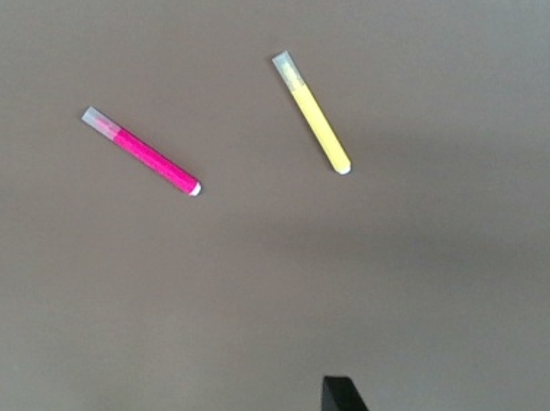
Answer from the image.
Determine whether the magenta pen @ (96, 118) is within 0.2 m of the end-effector fingertips. (Y/N)
N
